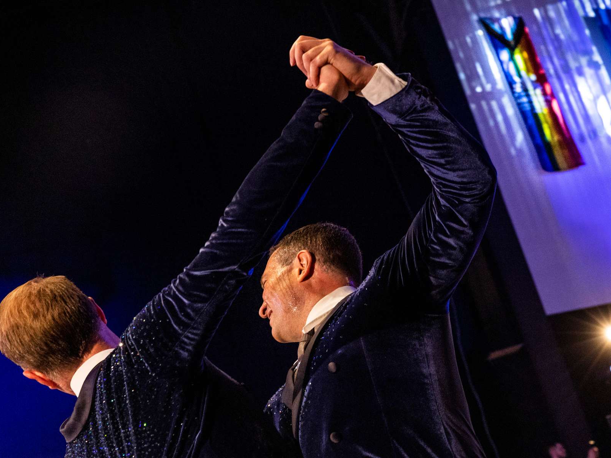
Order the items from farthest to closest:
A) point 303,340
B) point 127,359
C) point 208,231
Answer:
point 208,231
point 303,340
point 127,359

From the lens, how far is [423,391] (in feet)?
3.79

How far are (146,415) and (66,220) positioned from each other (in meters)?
1.95

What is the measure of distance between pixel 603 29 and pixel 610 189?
1.17 metres

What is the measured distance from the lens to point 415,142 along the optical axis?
1.13 m

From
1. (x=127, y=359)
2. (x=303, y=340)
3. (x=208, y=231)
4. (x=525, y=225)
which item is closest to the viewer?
(x=127, y=359)

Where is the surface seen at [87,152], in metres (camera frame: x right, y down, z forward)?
(-1.16, -0.41, 2.84)

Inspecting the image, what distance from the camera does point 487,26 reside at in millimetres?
3710

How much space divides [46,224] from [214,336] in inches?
40.5

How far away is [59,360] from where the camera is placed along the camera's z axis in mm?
1185

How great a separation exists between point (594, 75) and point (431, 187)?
5.08 feet

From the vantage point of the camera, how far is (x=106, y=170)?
281cm

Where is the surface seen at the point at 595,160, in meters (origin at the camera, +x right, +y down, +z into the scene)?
(1.93, -0.46, 3.47)

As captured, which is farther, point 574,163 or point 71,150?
point 574,163

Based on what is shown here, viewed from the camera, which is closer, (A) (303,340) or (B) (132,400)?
(B) (132,400)

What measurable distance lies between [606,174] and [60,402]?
3474 millimetres

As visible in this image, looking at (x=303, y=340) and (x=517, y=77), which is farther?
(x=517, y=77)

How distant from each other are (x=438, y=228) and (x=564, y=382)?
2.36 meters

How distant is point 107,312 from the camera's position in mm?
2601

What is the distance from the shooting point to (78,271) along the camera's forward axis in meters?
2.67

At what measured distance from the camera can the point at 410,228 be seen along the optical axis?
1.29m

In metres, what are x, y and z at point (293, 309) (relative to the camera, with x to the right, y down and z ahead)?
(-0.04, 0.24, 1.55)

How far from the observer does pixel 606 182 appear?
11.3 feet
